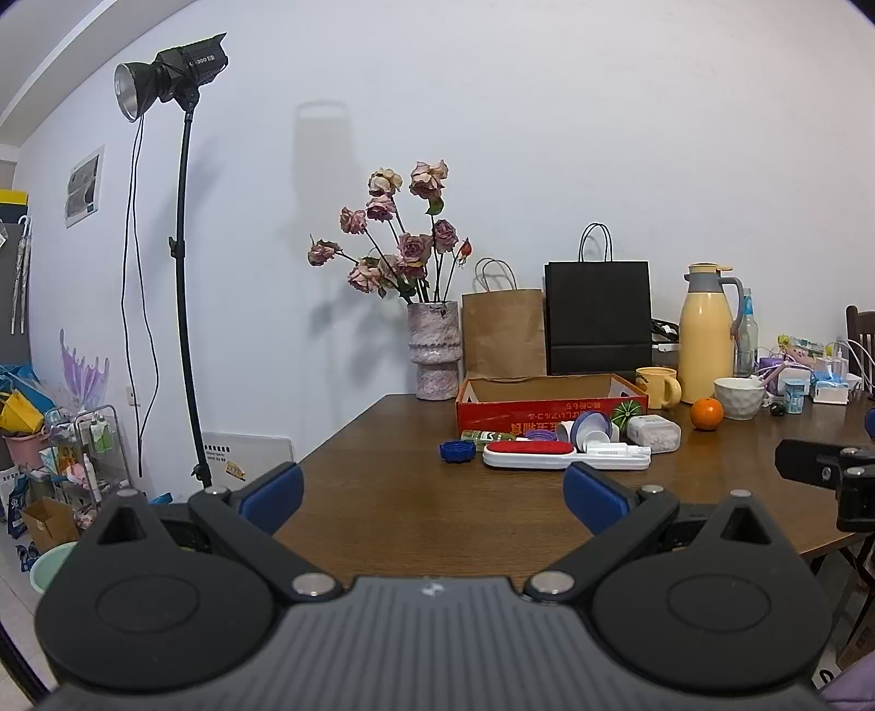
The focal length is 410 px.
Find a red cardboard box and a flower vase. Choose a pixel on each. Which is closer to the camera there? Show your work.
Red cardboard box: at (526, 403), depth ≈ 66.1 cm
Flower vase: at (436, 337), depth ≈ 98.3 cm
Compare the depths: 66.1 < 98.3
Answer: red cardboard box
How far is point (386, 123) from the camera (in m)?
1.05
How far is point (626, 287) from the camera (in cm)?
89.2
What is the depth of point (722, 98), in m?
0.83
